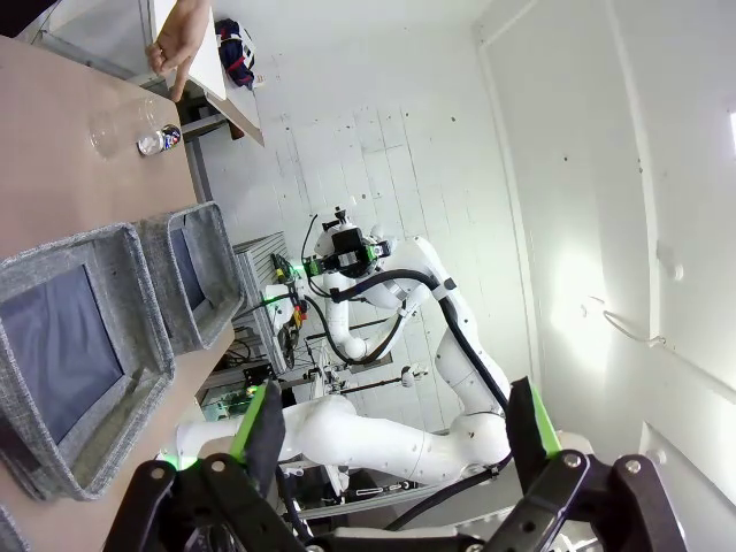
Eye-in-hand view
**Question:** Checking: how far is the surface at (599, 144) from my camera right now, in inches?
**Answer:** Roughly 82.6in from the viewpoint.

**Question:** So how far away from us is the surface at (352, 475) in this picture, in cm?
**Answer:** It's 241.1cm away.

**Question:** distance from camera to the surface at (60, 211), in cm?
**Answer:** It's 41.7cm away.

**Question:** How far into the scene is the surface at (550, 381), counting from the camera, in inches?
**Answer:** Its depth is about 146.8in.

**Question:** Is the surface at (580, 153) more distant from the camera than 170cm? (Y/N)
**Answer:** Y

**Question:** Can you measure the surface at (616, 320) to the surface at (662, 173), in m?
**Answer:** 1.087m

